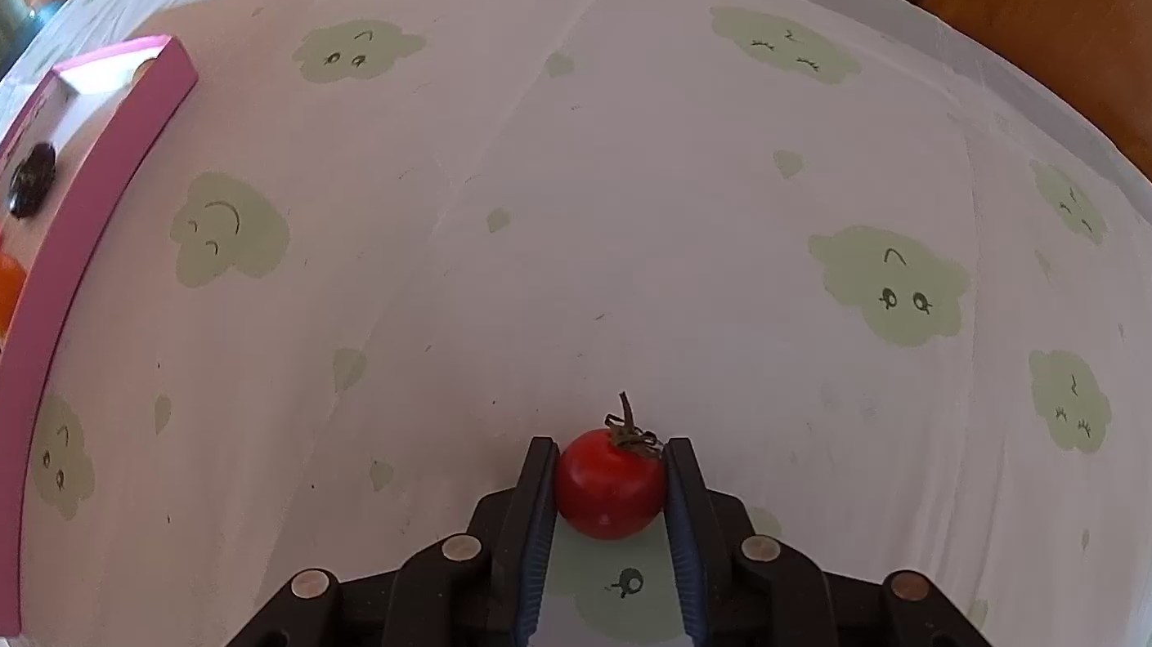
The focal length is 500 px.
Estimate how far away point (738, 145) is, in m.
0.17
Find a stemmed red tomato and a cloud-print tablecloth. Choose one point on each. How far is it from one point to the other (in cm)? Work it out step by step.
Stemmed red tomato: at (609, 480), depth ≈ 10.4 cm
Cloud-print tablecloth: at (620, 157), depth ≈ 16.0 cm
Offset across the image ≈ 8.8 cm
Depth offset = 16.0 − 10.4 = 5.6 cm
Distance = √(offset across the image² + depth offset²) = √(8.8² + 5.6²) = 10.4 cm
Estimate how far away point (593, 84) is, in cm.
17.2
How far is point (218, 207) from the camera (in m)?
0.14
